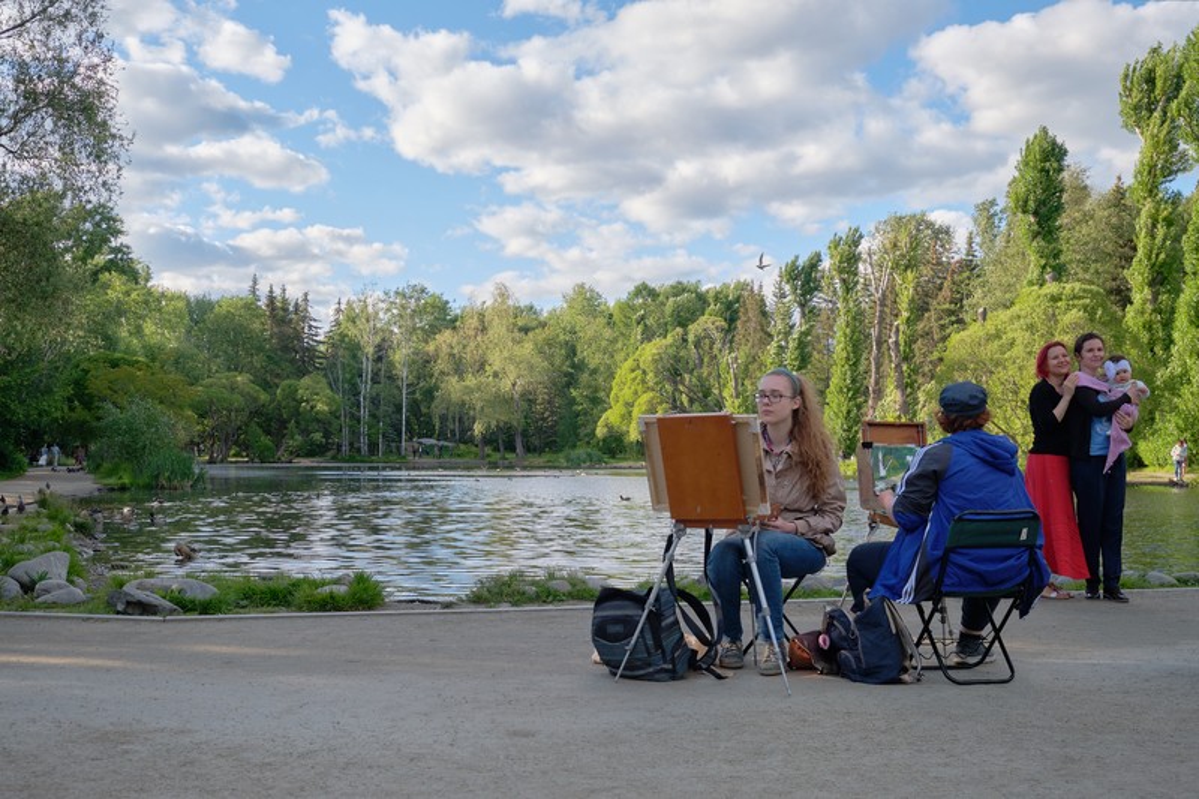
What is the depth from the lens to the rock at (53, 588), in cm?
896.1
